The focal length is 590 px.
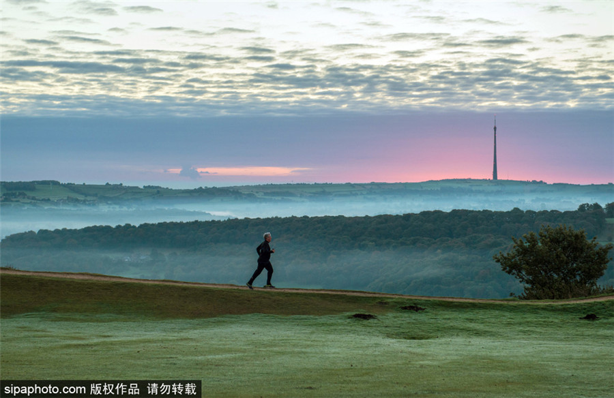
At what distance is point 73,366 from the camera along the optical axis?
12.9 metres

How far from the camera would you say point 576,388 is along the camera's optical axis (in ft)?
38.9

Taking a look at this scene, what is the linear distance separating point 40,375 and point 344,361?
6824 mm

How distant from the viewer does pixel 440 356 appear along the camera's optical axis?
619 inches

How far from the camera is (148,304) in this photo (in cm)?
2520

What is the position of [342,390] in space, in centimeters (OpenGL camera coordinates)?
(68, -367, -1126)

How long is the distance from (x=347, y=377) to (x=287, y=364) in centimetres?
204

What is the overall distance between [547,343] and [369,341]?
18.7 ft

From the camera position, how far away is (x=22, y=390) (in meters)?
10.7

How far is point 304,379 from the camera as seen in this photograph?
483 inches

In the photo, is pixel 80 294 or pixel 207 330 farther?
pixel 80 294

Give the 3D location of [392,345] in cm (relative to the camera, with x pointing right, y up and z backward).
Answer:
(262, -448, -1803)

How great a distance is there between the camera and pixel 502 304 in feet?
94.9

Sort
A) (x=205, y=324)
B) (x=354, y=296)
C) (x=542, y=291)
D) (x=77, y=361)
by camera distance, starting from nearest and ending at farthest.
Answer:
(x=77, y=361)
(x=205, y=324)
(x=354, y=296)
(x=542, y=291)

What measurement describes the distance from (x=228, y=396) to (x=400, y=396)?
124 inches

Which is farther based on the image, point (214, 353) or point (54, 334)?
point (54, 334)

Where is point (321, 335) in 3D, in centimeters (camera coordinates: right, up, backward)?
(50, -468, -2014)

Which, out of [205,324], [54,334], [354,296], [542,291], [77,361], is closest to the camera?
[77,361]

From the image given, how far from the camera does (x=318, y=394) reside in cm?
1090

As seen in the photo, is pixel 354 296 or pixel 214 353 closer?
pixel 214 353

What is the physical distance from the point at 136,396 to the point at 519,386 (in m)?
7.55

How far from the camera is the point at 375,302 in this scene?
28438mm

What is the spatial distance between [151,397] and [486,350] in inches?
404
